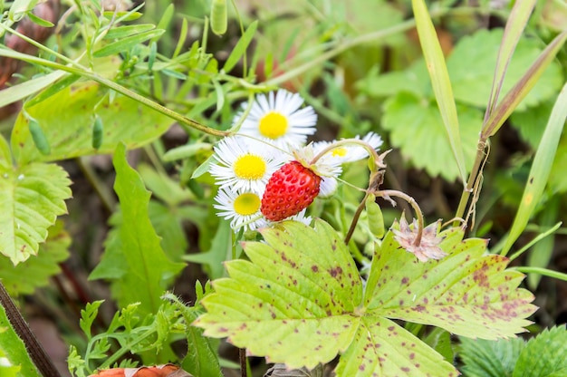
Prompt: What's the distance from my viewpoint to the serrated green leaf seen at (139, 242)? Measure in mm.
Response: Around 260 mm.

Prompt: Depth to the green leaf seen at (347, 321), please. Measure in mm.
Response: The depth is 218 mm.

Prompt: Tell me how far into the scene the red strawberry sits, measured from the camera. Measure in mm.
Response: That's 216 mm.

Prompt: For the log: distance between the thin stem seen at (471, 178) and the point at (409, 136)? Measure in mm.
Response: roughly 123 mm

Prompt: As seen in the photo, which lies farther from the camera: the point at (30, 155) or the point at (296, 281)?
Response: That's the point at (30, 155).

